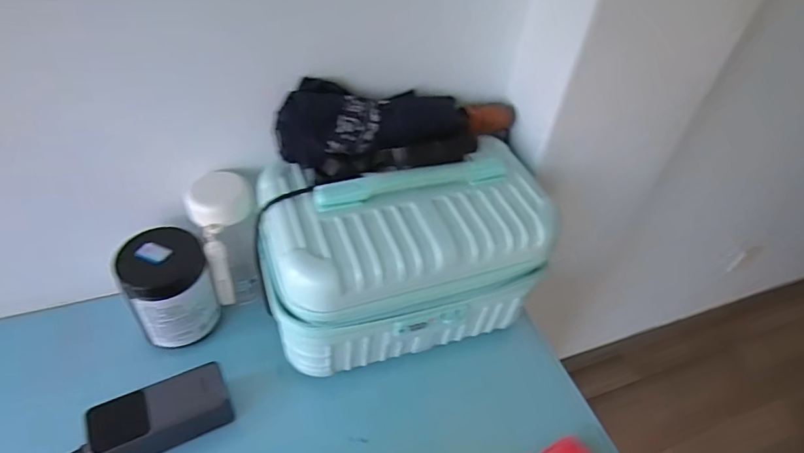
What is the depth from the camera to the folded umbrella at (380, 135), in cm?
54.6
